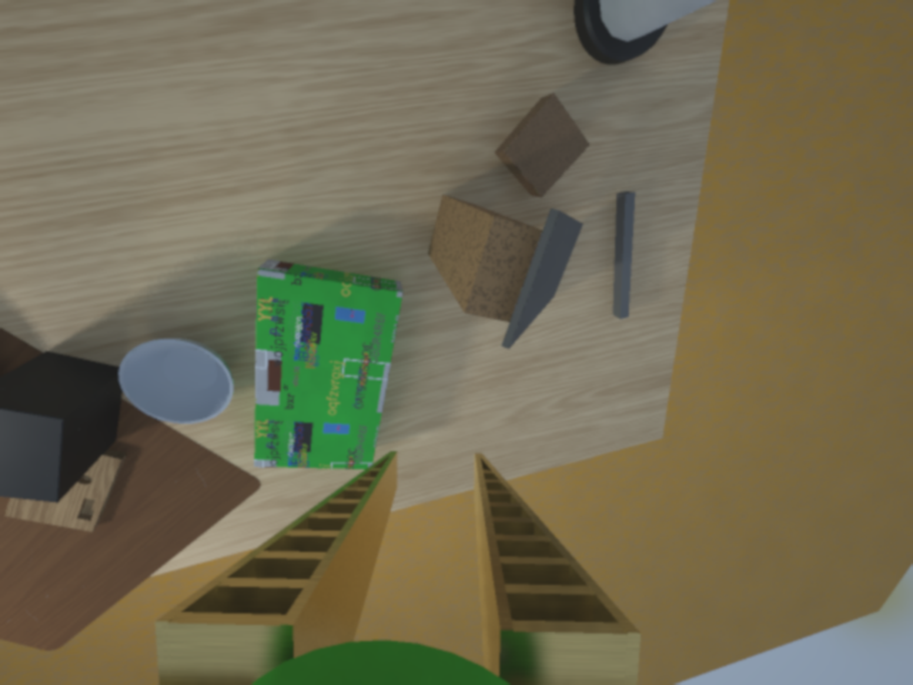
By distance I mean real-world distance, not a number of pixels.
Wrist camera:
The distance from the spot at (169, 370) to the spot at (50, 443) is 105 millimeters.
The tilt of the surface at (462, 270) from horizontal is 90 degrees.
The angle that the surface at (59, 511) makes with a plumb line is 90 degrees.
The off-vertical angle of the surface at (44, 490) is 90 degrees.
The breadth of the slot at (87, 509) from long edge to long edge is 14 millimeters.
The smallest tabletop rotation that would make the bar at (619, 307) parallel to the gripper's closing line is 79 degrees.
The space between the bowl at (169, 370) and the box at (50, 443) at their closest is 12 millimeters.
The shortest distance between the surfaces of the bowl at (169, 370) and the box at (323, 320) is 23 millimeters.
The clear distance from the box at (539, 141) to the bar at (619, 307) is 74 millimeters.
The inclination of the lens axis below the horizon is 62 degrees.
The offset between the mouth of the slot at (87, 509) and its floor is 7 millimeters.
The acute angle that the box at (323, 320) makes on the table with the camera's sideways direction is 77 degrees.
